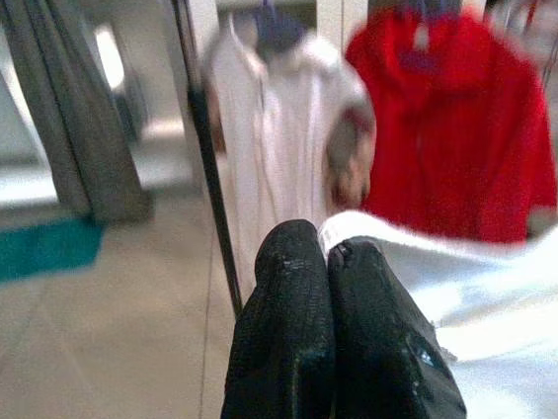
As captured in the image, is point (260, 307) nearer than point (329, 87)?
Yes

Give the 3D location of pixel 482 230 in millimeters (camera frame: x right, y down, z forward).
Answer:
(305, 32, 593)

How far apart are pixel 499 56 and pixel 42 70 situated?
3.629 ft

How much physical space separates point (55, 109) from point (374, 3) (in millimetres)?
904

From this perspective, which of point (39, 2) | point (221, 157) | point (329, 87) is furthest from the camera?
point (39, 2)

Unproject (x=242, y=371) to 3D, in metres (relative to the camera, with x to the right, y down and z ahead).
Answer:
(-0.006, 0.025, 0.062)

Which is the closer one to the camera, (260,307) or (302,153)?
(260,307)

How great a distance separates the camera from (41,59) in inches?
42.47

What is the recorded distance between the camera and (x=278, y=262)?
2.88 inches

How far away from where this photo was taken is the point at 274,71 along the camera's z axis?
1.783ft

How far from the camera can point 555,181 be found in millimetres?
538

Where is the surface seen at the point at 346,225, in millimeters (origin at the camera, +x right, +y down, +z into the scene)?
(15, 4, 92)

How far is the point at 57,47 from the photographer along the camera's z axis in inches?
41.78

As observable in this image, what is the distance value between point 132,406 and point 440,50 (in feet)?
2.99

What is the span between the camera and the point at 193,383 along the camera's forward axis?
2.996ft

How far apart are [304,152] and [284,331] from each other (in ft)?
1.69

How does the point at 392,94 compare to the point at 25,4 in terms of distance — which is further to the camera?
the point at 25,4

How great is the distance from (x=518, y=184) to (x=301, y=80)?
1.052 ft

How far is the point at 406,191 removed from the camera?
2.139 ft

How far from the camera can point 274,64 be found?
1.777ft

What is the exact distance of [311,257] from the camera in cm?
7.5

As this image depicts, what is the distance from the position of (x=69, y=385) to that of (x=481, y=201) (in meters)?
0.95

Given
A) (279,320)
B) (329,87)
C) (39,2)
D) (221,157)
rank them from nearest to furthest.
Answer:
(279,320) < (329,87) < (221,157) < (39,2)
